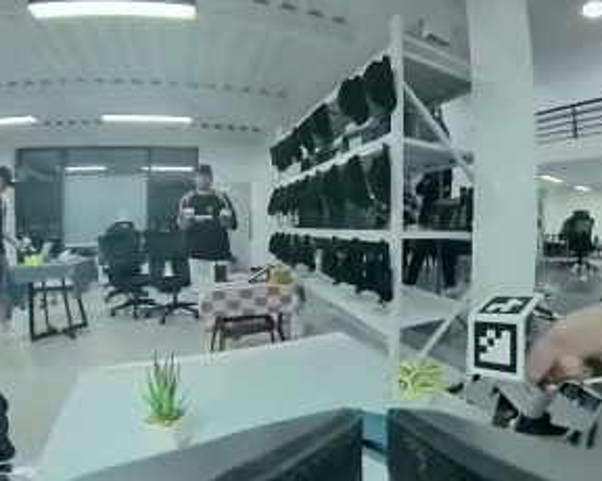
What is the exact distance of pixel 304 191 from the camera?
2.206 meters

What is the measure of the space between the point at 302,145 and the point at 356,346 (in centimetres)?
185.0

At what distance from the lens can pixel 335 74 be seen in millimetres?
3591

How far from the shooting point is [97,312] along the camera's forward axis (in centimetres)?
374.9

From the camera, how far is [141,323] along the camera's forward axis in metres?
3.443

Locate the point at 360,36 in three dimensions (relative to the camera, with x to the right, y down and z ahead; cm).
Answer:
(49.0, -193.4, 265.4)

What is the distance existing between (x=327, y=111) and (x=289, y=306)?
4.352 ft

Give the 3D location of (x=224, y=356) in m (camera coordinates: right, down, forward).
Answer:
(-0.185, 0.270, 0.724)

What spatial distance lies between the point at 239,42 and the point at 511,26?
271.0 cm

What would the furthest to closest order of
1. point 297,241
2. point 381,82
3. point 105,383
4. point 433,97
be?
point 297,241 > point 433,97 > point 381,82 > point 105,383

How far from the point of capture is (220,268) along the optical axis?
7.754ft

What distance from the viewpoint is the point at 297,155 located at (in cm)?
253.3

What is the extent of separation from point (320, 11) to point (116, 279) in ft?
12.298

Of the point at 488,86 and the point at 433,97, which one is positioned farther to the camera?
the point at 433,97

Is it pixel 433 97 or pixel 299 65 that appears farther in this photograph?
pixel 299 65

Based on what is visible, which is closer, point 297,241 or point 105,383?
point 105,383

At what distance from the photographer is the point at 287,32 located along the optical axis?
246.8 cm

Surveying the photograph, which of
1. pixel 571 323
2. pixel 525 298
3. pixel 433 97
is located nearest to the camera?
pixel 571 323

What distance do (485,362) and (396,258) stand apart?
104.3 centimetres

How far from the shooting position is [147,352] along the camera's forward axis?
2649mm

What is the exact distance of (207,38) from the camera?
2.971 m

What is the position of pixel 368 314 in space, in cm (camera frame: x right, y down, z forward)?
(33.8, 38.0, 154.5)

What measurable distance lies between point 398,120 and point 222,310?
1.552 meters
